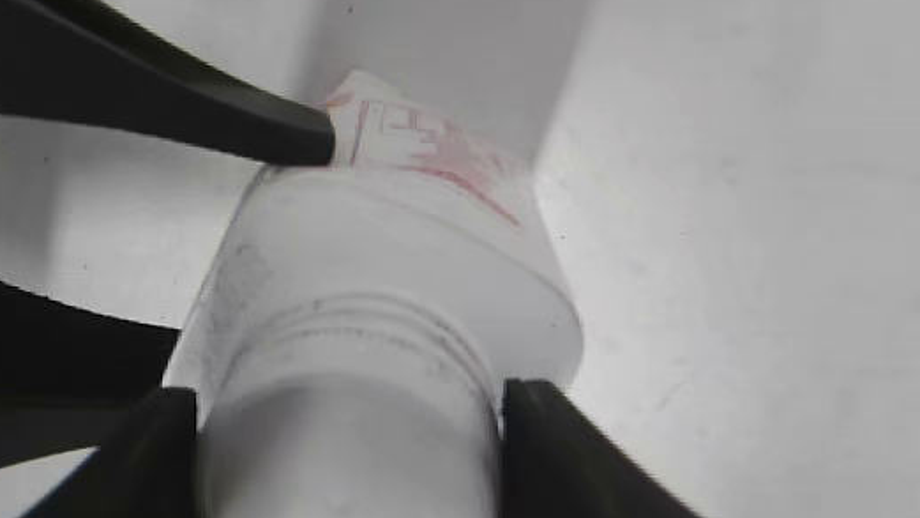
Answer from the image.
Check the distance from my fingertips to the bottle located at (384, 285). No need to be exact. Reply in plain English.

The bottle located at (384, 285) lies roughly 2 centimetres from the fingertips.

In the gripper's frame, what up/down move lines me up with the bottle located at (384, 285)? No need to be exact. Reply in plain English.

The TCP, moving up or down in the gripper's frame to center on the bottle located at (384, 285), needs to go 2 centimetres up.

